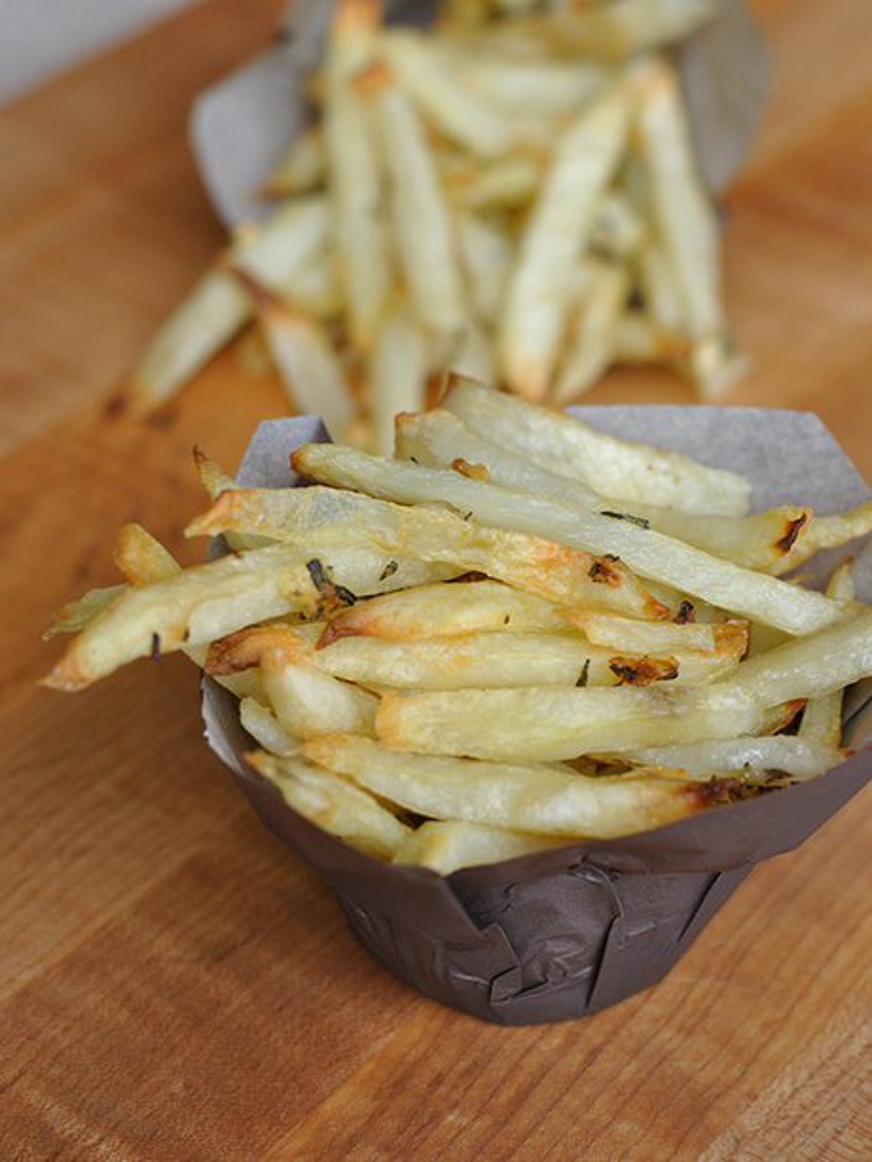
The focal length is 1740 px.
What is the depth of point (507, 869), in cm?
23.3
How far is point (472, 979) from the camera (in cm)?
26.2
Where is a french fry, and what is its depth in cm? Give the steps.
Pixel: (581, 535)
Opposite edges: (302, 450), (842, 615)
Apparent size = √((842 - 302)² + (615 - 450)²) = 565 px
Real size ≈ 8.2 cm
Distance = focal length × real size / apparent size = 1740 × 8.2 / 565 = 25.3 cm
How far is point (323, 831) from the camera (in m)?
0.233
